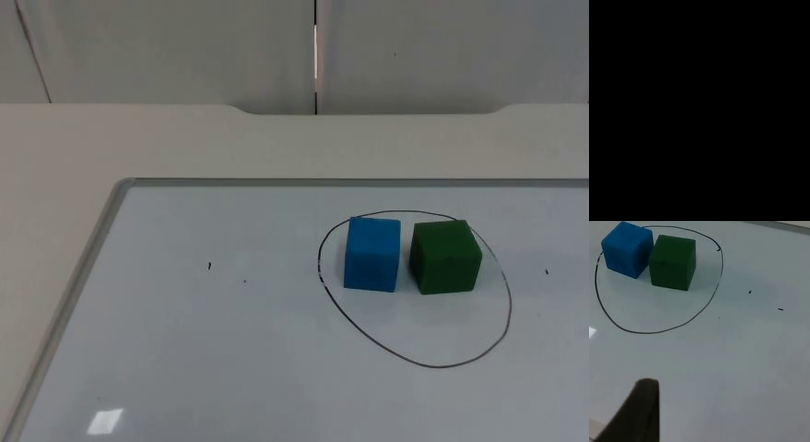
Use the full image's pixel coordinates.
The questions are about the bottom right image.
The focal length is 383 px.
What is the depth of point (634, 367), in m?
0.429
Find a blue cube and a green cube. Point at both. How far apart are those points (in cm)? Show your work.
Blue cube: at (626, 248), depth: about 48.5 cm
Green cube: at (673, 262), depth: about 46.5 cm
Offset in the image plane: about 6.2 cm
Depth offset = 48.5 - 46.5 = 2.0 cm
Distance = sqrt(offset in the image plane^2 + depth offset^2) = sqrt(6.2^2 + 2.0^2) = 6.5 cm
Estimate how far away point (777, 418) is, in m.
0.383
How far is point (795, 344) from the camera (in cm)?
44.0
